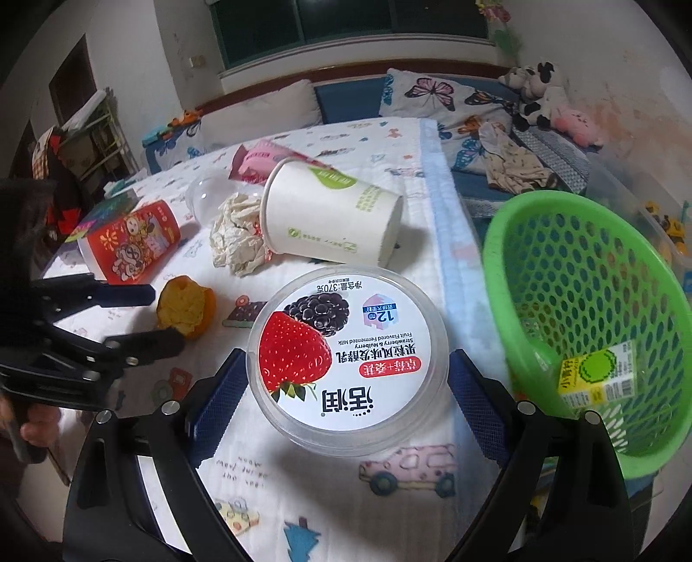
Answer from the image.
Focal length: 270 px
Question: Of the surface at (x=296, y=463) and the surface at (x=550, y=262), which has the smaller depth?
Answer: the surface at (x=296, y=463)

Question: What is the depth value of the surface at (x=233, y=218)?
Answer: 18.5cm

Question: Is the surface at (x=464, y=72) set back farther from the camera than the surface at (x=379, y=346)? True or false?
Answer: true

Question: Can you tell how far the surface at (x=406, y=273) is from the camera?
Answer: 18.1cm

